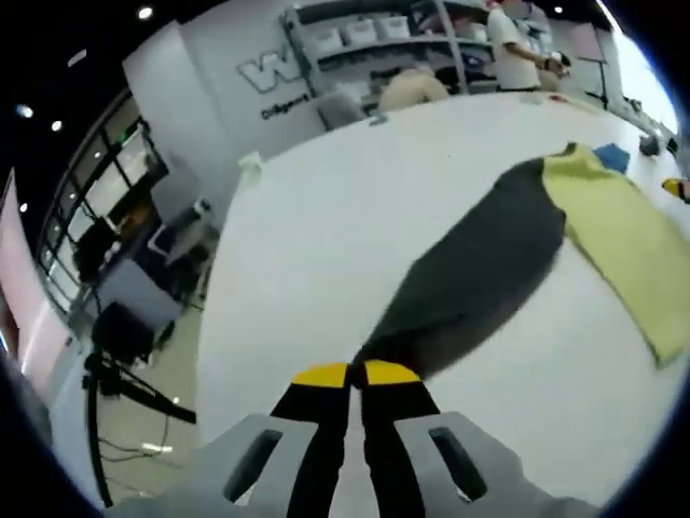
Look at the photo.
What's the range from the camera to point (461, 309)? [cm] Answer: 16.7 cm
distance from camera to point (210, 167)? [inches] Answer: 71.5 in
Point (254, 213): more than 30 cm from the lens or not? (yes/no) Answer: yes
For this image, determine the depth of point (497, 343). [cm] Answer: 14.8 cm
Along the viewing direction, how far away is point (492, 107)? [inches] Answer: 25.1 in
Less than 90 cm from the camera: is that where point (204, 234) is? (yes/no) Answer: no
